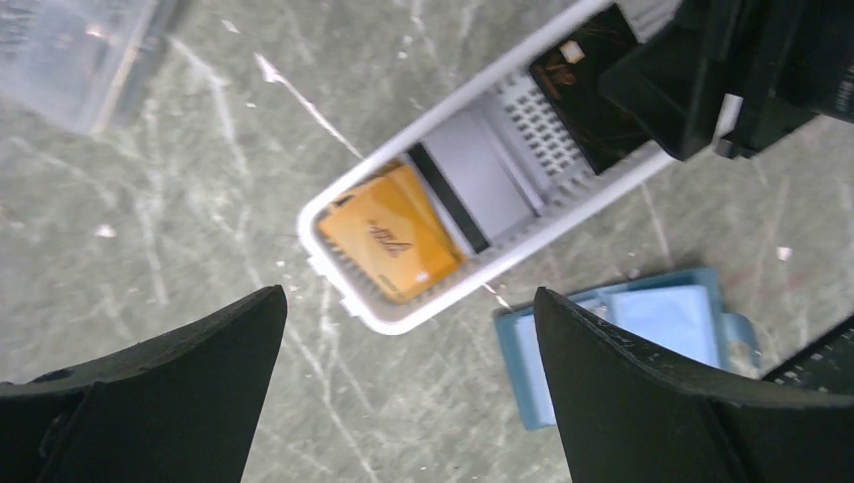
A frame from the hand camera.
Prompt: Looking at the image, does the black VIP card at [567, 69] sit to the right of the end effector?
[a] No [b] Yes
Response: b

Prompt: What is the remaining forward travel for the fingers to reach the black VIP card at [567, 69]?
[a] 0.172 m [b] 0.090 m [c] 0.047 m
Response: a

